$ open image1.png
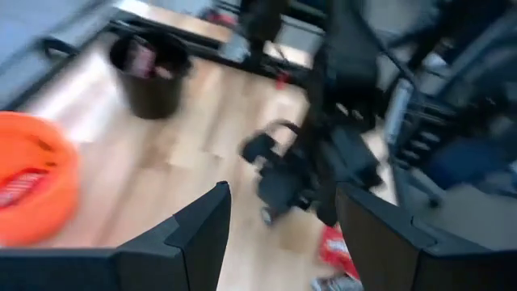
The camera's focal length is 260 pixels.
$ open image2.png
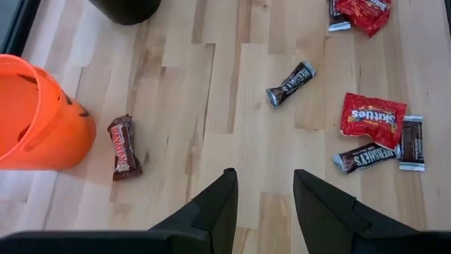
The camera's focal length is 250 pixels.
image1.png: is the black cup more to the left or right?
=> left
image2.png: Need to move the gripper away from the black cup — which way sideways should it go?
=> right
